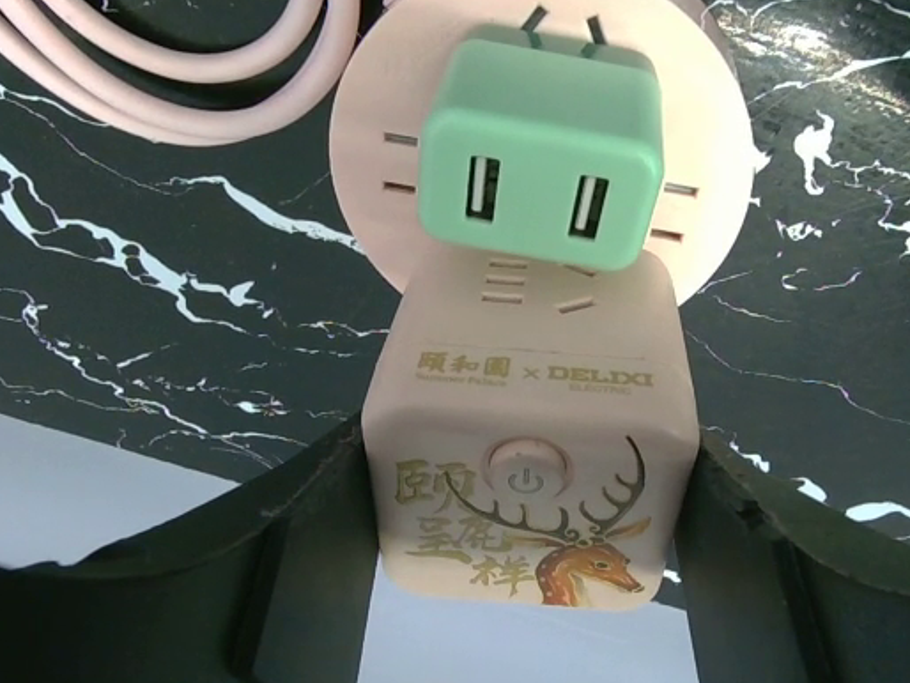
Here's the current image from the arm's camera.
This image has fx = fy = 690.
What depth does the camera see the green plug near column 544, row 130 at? 10.8 centimeters
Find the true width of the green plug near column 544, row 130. 3.9 centimeters
